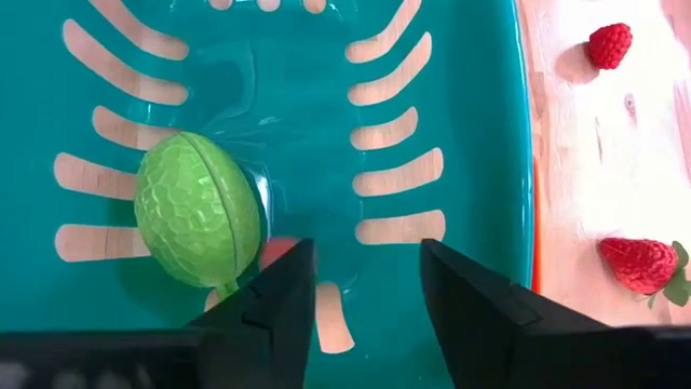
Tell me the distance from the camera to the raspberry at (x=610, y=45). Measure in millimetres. 219 millimeters or so.
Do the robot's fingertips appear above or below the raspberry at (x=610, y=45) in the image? In the image, the robot's fingertips are below the raspberry at (x=610, y=45).
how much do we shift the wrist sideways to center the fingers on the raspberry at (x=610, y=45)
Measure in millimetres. That's 157 millimeters to the right.
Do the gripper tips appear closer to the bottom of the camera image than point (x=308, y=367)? No.
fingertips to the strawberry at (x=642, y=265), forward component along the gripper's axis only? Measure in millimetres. 72 millimeters from the fingertips.
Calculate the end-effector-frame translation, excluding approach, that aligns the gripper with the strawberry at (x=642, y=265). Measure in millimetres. It needs 155 millimeters to the right and 49 millimeters down.
